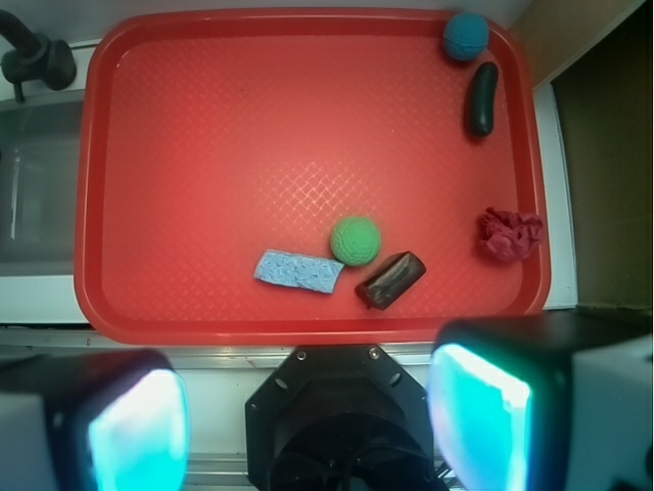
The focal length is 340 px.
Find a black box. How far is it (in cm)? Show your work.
Pixel: (390, 279)
Edges: (380, 268), (403, 293)
Apparent span = √((403 − 380)² + (293 − 268)²) = 34 px
Physical span ≈ 2.5 cm
Depth = focal length × physical span / apparent span = 340 × 2.5 / 34 = 25.0 cm
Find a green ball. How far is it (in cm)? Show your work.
Pixel: (356, 240)
Edges: (330, 241), (381, 241)
Apparent span = 381 − 330 = 51 px
Physical span ≈ 4.1 cm
Depth = focal length × physical span / apparent span = 340 × 4.1 / 51 = 27.3 cm
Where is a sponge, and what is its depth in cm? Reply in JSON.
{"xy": [297, 271], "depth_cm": 27.5}
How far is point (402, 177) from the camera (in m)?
0.300
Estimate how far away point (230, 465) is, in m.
0.279
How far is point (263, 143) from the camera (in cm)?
30.1
